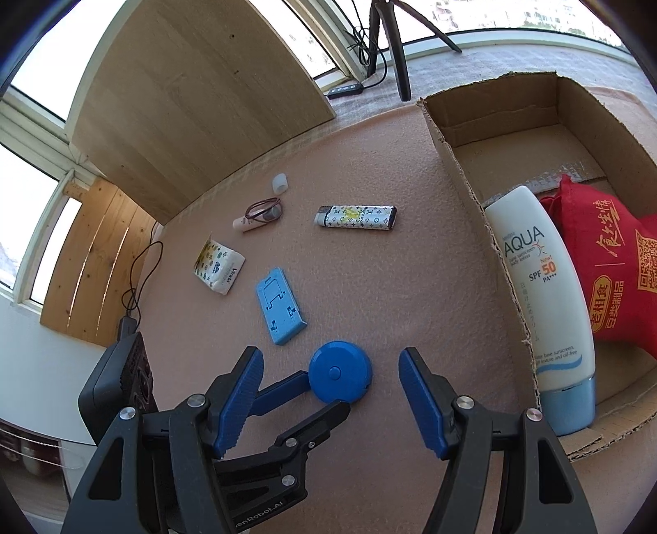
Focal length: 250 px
Input: Which sits further from the lens, the surface at (409, 300) or the surface at (143, 417)?
[A] the surface at (409, 300) [B] the surface at (143, 417)
Output: [A]
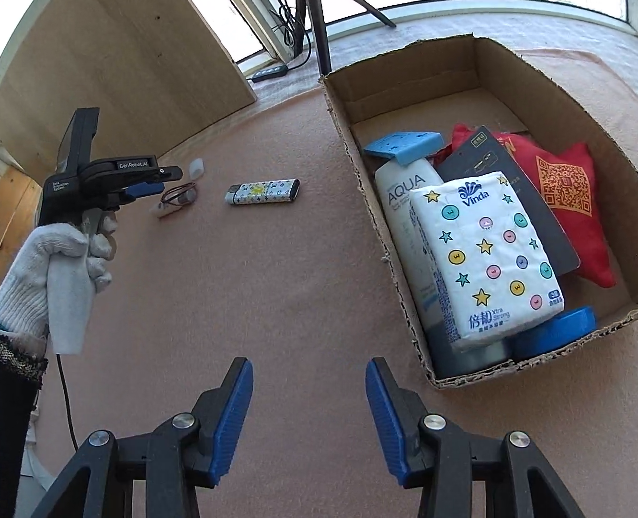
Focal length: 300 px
Input: Which sits further from the lens, the surface at (404, 58) or the surface at (175, 131)?
[A] the surface at (404, 58) [B] the surface at (175, 131)
Output: [B]
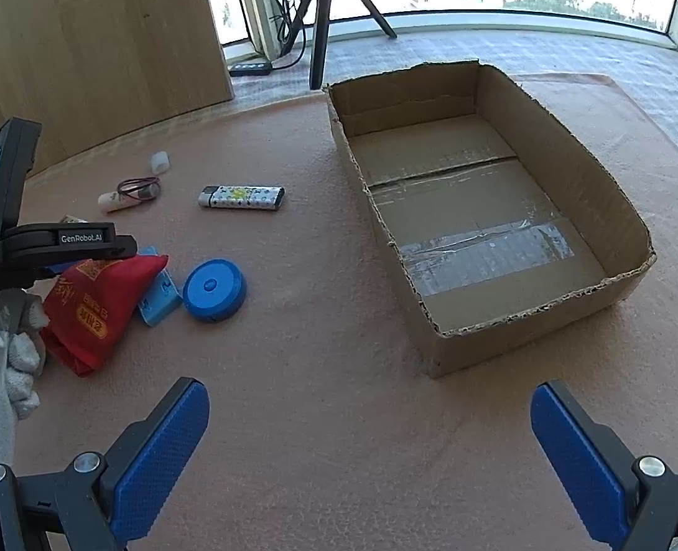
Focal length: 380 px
Input: Which sits further from the lens, the surface at (438, 248) or the surface at (284, 429)?
[A] the surface at (438, 248) [B] the surface at (284, 429)
Output: [A]
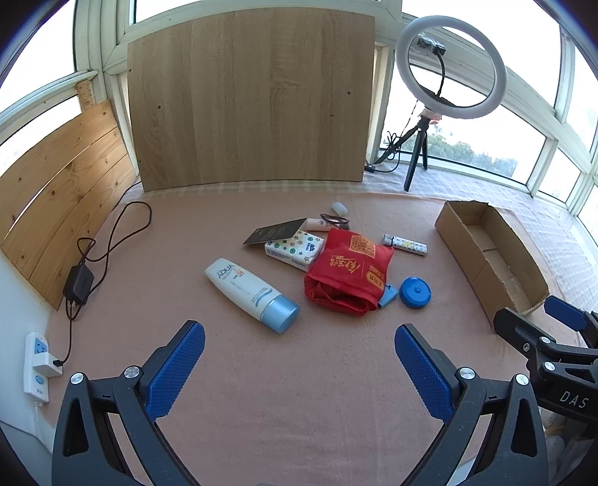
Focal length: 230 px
Input: Which sits further from the lens, the surface at (450, 313) or the surface at (307, 424)?
[A] the surface at (307, 424) [B] the surface at (450, 313)
Output: [B]
